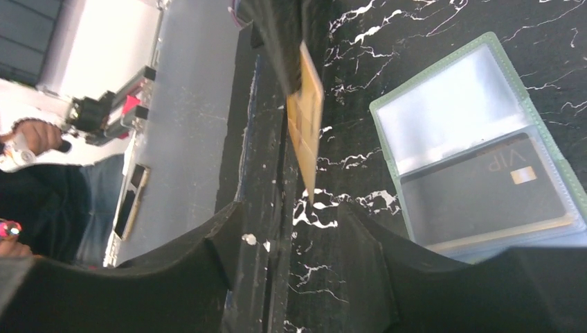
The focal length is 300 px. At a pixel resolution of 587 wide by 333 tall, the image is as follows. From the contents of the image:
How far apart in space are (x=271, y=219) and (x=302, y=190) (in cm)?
6.0

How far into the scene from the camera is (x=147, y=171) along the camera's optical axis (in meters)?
0.647

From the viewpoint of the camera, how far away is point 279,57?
0.103m

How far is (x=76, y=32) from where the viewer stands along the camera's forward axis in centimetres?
193.1

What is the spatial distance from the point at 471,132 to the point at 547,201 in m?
0.061

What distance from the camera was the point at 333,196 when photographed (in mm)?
289

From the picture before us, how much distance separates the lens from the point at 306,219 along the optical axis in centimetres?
30.7

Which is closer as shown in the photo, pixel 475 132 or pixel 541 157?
pixel 541 157

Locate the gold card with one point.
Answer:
[308, 125]

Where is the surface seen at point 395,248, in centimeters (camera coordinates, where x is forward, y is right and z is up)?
(8.5, 2.9, -2.2)

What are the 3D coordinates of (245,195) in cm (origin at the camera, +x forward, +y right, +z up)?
(39.0, -6.3, -3.4)

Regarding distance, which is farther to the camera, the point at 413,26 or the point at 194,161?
the point at 194,161

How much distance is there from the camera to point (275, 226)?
342mm

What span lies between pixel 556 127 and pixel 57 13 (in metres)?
2.554

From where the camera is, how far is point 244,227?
1.237ft

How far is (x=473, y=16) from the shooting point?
233 mm

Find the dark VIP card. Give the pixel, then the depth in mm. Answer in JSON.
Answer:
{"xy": [484, 187], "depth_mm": 191}

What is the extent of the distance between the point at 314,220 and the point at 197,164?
276 mm

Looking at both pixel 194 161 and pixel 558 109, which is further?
pixel 194 161
